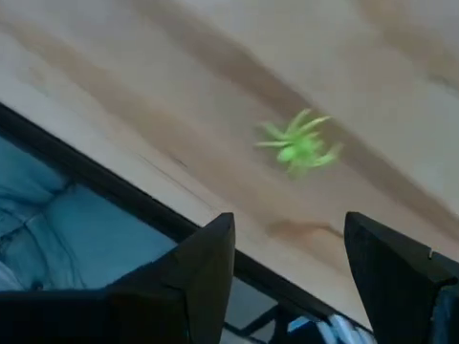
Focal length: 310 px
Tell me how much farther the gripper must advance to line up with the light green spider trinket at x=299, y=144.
38 millimeters
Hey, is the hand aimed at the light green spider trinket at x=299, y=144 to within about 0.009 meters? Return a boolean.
False
